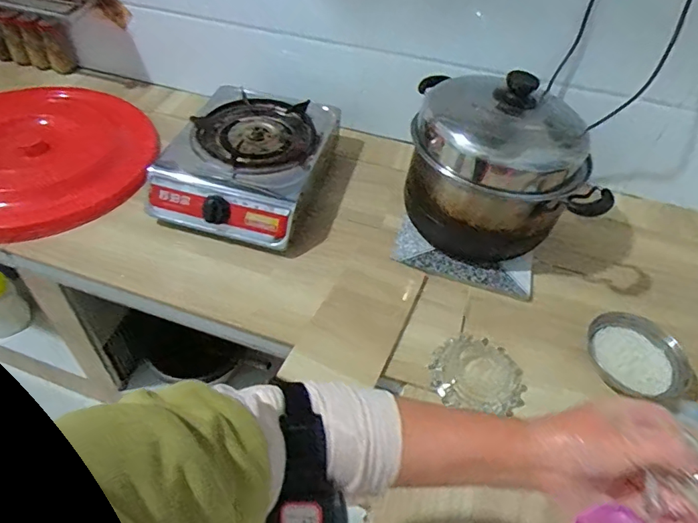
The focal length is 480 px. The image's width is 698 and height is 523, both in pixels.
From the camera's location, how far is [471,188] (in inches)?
29.99

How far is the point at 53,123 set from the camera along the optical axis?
3.229 feet

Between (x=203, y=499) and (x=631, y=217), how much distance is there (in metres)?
1.040

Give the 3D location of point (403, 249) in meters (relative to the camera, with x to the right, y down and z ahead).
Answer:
(0.094, -0.021, 0.863)

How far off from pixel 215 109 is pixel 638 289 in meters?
0.844

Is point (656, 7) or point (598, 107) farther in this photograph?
point (598, 107)

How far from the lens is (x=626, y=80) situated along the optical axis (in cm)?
89.9

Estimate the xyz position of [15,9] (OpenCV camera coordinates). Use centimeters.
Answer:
(-76.2, -57.7, 103.8)

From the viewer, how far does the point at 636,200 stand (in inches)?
41.45

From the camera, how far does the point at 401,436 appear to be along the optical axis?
0.351 metres

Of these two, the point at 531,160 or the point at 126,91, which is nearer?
the point at 531,160

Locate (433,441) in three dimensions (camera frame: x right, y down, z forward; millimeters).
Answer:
(60, 130, 355)

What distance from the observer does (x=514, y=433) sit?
1.168ft

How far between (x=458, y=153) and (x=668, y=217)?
1.767 feet

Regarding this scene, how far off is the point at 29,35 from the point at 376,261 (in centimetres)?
99.5

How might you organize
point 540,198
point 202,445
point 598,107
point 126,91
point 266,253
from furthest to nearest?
1. point 126,91
2. point 598,107
3. point 266,253
4. point 540,198
5. point 202,445

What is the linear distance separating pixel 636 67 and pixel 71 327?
50.10 inches

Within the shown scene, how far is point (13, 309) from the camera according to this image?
1.271 metres

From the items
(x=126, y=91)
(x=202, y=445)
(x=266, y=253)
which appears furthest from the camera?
(x=126, y=91)

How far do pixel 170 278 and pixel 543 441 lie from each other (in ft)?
2.216

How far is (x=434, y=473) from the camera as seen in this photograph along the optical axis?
0.356 m

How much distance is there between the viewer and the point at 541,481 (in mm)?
348

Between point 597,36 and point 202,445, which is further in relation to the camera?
point 597,36
